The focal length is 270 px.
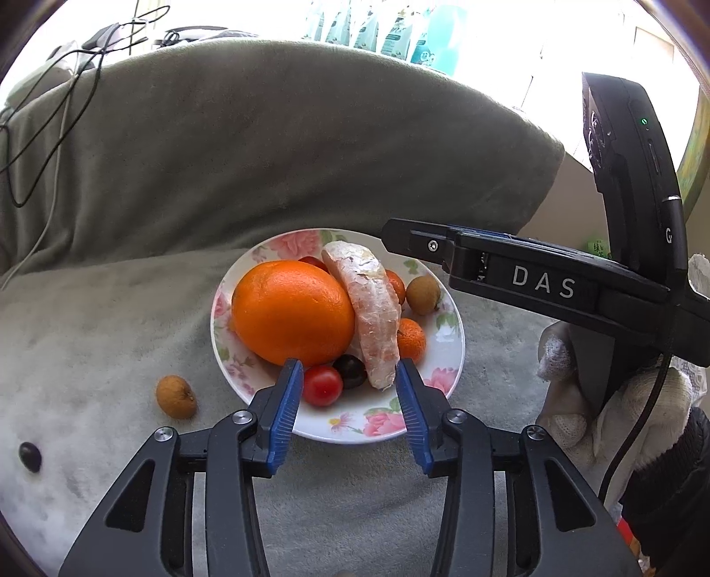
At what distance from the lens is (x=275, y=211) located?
25.8cm

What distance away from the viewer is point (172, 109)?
0.149m

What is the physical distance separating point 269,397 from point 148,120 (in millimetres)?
237

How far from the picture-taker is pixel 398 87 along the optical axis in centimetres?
19.0

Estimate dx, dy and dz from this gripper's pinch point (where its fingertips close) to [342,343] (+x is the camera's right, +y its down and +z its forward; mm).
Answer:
(-4, -7, 26)

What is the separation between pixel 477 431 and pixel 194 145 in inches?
10.50

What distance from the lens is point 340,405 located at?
15.5cm

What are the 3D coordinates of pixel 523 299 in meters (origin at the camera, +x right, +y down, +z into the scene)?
(0.054, 0.001, 0.073)

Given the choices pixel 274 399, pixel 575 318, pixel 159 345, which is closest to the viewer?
pixel 575 318

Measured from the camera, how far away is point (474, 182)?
28.6 cm

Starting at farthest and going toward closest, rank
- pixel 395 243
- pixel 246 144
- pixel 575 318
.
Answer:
1. pixel 246 144
2. pixel 395 243
3. pixel 575 318

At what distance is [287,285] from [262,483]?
0.377 feet

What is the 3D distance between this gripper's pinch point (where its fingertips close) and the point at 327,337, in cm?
2.5

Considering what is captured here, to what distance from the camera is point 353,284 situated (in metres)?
0.160

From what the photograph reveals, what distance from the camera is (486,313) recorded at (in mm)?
255

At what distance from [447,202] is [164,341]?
1.054 feet

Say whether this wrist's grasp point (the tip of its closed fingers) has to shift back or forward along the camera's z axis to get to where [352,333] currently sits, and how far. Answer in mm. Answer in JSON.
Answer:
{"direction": "forward", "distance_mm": 29}

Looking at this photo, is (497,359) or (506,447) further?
(497,359)

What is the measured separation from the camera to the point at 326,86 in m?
0.179

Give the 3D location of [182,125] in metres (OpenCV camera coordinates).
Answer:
(-0.140, -0.142, 0.163)

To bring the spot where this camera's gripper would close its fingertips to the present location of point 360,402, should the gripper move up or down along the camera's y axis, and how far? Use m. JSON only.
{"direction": "down", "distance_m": 0.031}

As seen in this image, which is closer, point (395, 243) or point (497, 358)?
point (395, 243)

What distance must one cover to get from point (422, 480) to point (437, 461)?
105 mm

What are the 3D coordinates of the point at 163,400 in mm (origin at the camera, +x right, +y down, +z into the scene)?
(-108, 60, 123)

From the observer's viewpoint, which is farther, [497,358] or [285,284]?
[497,358]

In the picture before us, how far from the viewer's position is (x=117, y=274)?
18.6 centimetres

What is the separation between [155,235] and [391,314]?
0.809ft
